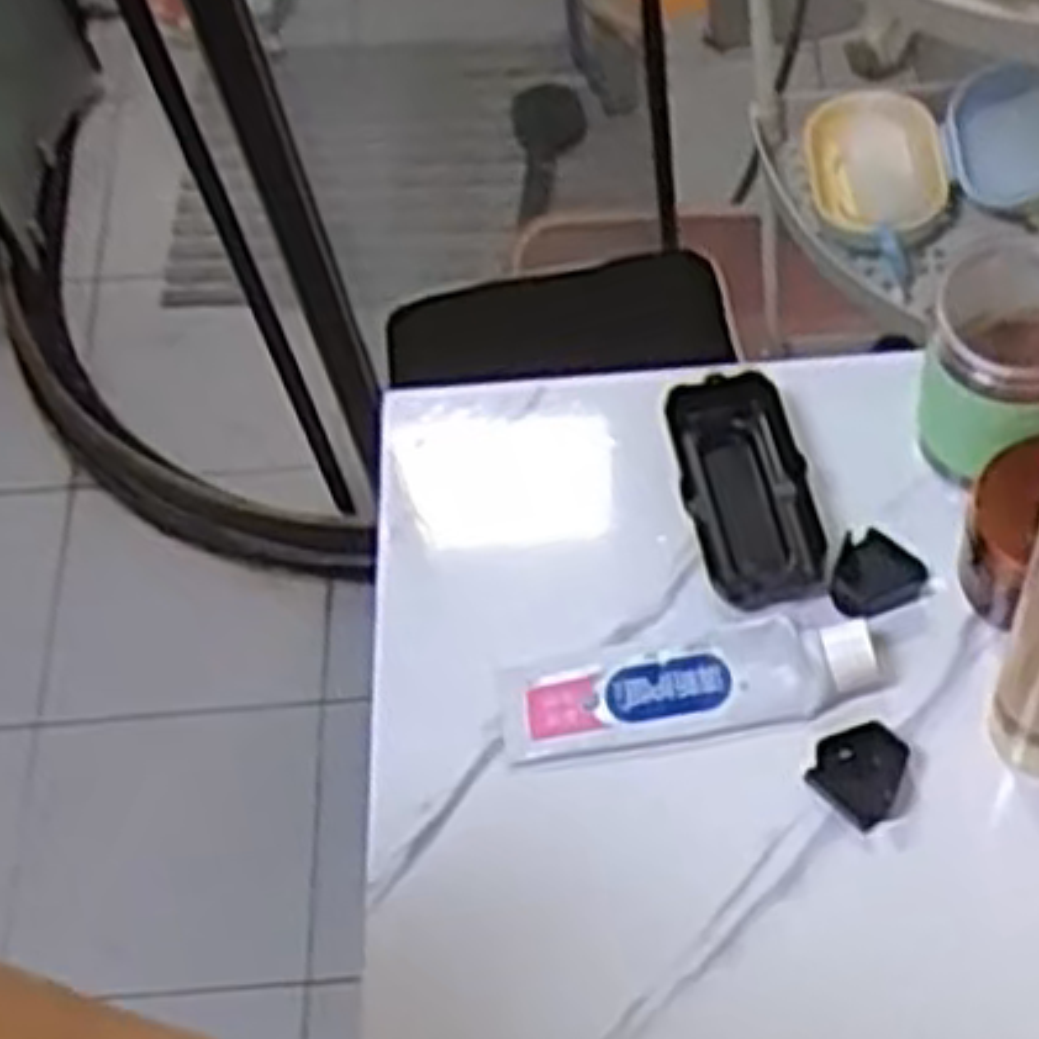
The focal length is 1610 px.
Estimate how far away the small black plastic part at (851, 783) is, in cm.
64.7
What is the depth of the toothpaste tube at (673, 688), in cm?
66.5
